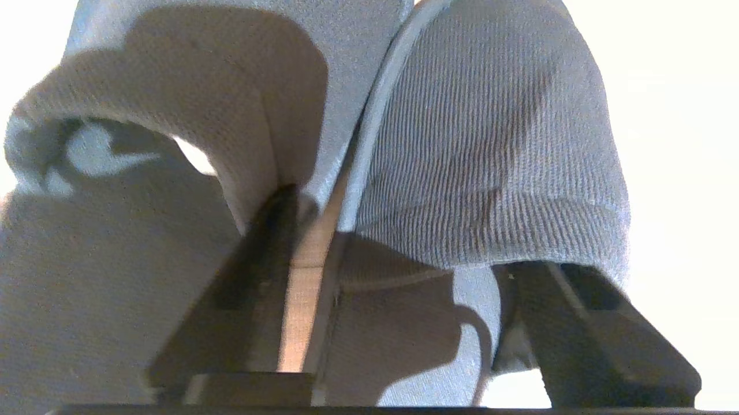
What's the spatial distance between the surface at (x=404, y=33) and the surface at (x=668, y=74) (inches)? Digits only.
7.3
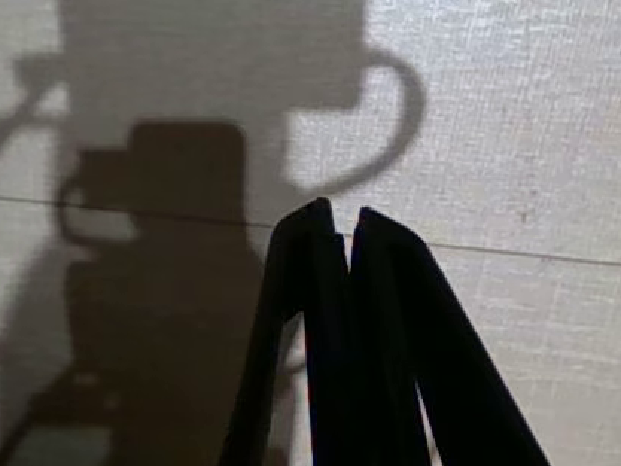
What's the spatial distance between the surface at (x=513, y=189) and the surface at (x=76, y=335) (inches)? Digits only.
8.5
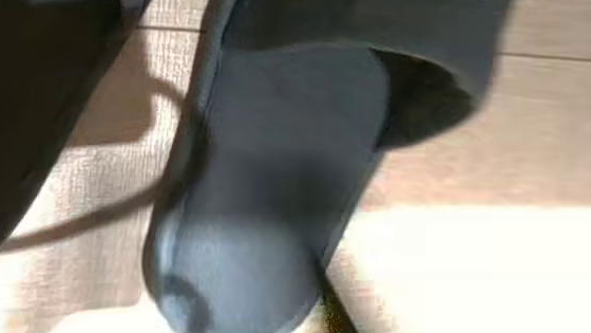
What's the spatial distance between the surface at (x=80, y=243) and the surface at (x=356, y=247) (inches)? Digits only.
5.1
